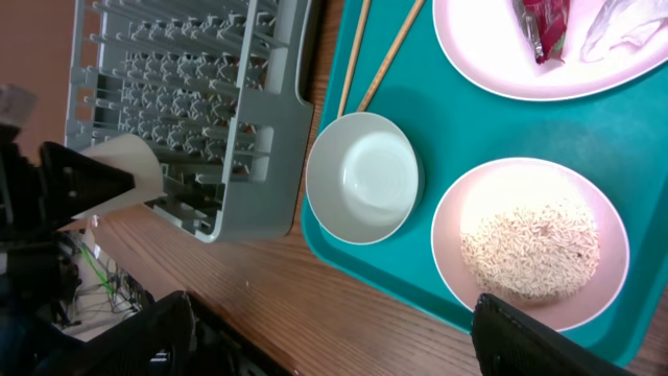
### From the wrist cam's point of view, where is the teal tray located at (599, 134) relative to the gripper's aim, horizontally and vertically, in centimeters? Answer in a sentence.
To center the teal tray on the tool axis, the gripper moves 19.4 cm to the right and 0.5 cm up.

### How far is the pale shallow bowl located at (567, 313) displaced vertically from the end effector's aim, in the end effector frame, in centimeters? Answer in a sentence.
In the end effector frame, the vertical misalignment between the approach axis and the pale shallow bowl located at (567, 313) is 10.1 cm down.

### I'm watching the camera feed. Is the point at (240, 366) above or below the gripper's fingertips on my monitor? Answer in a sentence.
In the photo, the point at (240, 366) is below the gripper's fingertips.

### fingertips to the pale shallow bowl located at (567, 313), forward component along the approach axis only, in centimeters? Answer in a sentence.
Projected onto the approach axis, the distance from the fingertips to the pale shallow bowl located at (567, 313) comes to 10.0 cm.

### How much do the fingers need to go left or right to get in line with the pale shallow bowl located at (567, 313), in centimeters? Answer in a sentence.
For the fingers to line up with the pale shallow bowl located at (567, 313), the hand should shift 15.9 cm to the right.

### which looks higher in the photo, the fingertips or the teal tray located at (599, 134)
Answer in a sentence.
The teal tray located at (599, 134) is higher in the photo.

